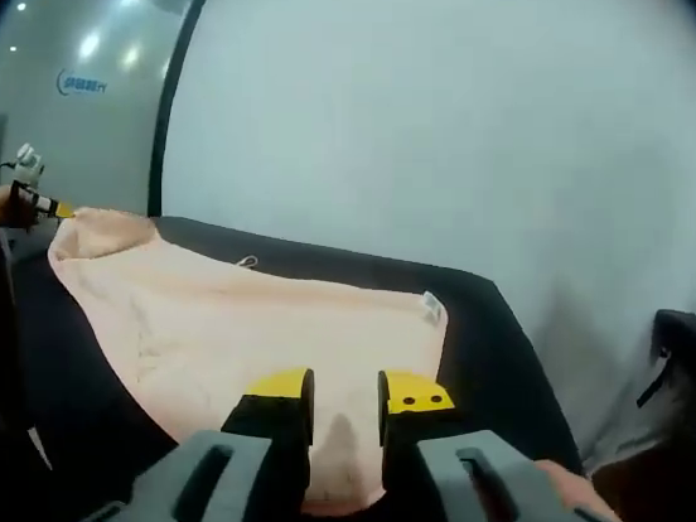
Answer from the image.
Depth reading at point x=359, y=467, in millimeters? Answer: Its depth is about 126 millimeters.
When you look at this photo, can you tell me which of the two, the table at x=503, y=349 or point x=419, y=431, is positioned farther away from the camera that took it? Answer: The table at x=503, y=349, I'd say.
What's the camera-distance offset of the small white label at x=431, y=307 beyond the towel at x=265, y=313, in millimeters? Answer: by 47 millimeters
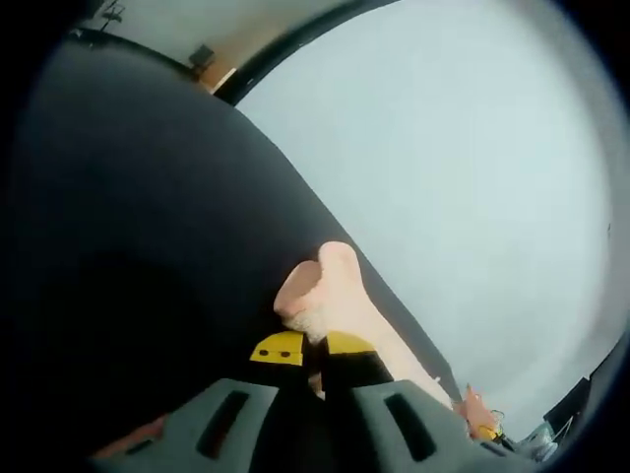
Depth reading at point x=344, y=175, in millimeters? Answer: Its depth is about 525 millimeters.
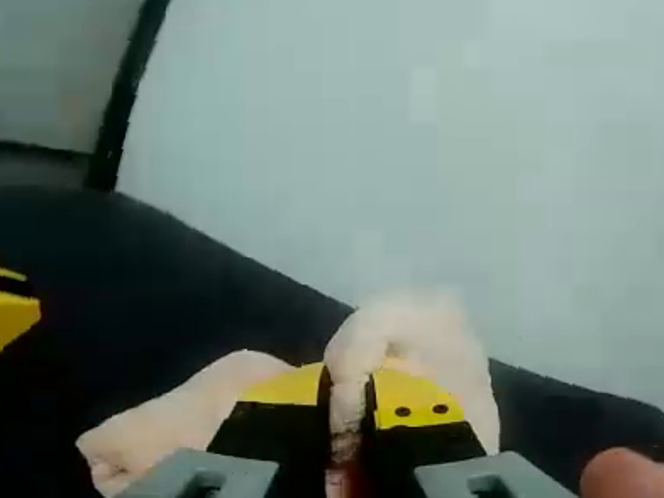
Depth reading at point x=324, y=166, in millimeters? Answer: Its depth is about 580 millimeters.
